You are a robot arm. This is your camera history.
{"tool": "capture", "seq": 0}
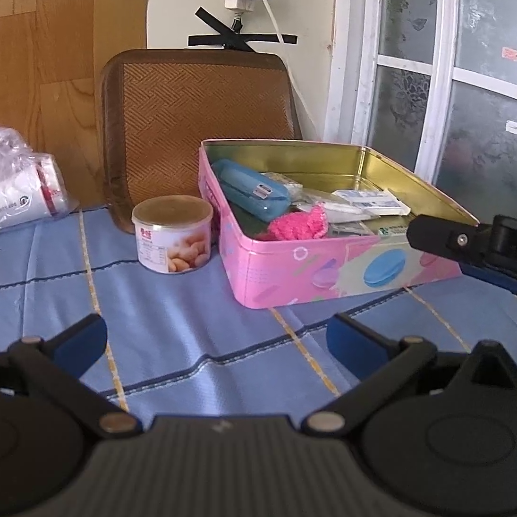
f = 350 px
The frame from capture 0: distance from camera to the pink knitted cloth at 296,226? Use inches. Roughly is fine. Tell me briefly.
14 inches.
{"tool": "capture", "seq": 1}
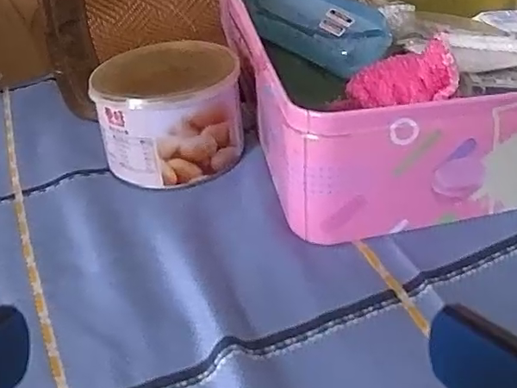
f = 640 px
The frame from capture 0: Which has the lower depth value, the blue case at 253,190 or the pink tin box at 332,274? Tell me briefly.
Closer: the pink tin box
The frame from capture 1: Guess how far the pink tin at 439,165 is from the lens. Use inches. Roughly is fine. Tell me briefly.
About 11 inches from the camera.
